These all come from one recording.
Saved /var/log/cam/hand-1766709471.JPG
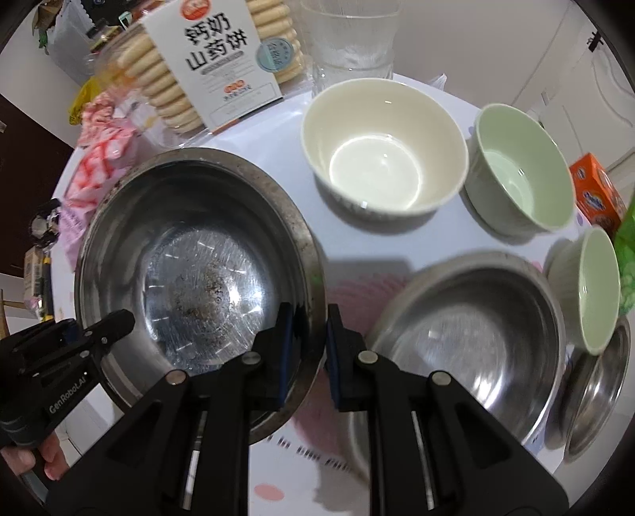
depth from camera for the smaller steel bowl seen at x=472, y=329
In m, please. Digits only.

0.156

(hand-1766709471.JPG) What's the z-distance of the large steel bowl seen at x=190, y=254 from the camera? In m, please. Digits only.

0.166

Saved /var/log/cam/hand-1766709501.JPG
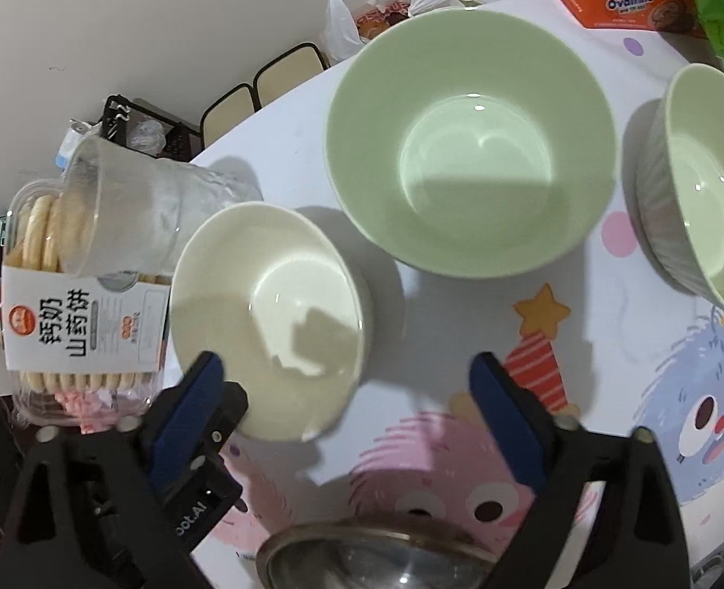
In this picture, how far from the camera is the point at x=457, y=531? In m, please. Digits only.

0.156

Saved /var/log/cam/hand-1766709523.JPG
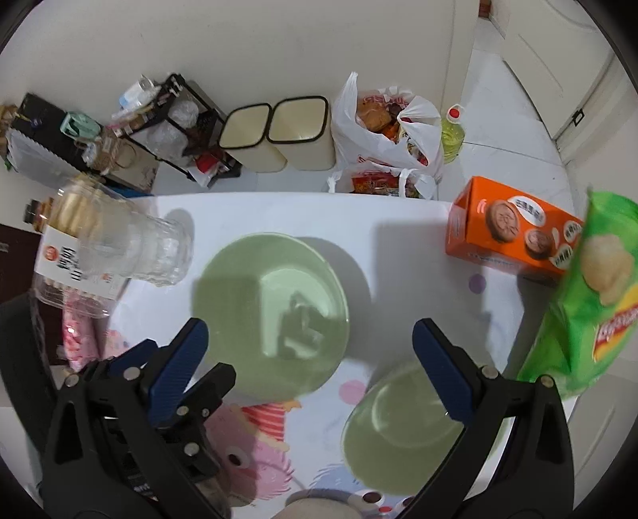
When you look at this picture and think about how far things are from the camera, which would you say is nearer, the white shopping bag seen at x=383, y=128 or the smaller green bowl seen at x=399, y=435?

smaller green bowl

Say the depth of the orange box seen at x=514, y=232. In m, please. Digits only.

0.115

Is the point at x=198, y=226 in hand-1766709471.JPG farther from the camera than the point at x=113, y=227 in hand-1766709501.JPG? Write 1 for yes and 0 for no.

1

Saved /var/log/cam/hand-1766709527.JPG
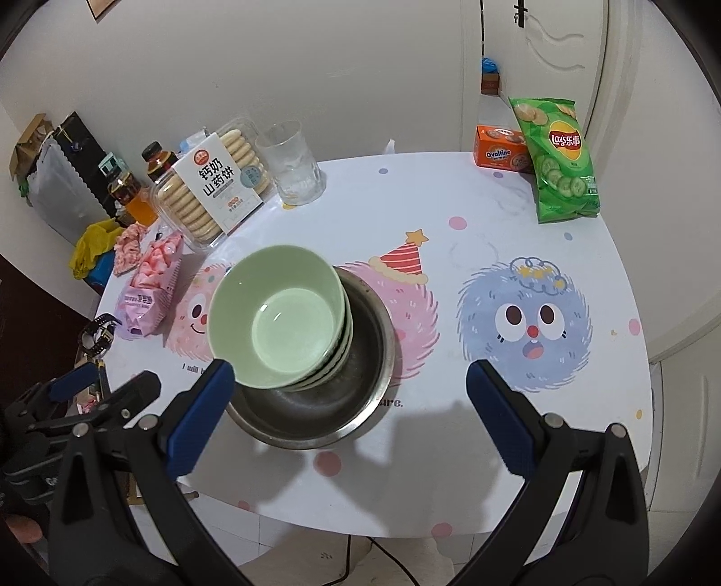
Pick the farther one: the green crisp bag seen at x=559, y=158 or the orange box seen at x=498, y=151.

orange box

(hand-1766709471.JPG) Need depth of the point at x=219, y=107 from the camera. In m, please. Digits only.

0.199

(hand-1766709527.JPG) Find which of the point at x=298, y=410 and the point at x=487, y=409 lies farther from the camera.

point at x=298, y=410

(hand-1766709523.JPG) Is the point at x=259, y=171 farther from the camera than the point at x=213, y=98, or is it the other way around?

point at x=259, y=171

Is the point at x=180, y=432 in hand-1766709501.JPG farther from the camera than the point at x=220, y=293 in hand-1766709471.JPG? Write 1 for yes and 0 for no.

0

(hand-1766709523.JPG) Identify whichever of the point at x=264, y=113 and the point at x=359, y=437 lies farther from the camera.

point at x=264, y=113

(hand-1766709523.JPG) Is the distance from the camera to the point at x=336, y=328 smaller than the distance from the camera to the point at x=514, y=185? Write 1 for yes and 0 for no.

1

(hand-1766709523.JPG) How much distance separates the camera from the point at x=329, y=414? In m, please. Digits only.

0.184

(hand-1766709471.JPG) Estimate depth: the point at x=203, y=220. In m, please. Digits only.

0.161

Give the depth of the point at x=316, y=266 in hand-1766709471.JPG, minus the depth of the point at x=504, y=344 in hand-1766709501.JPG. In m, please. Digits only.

-0.046

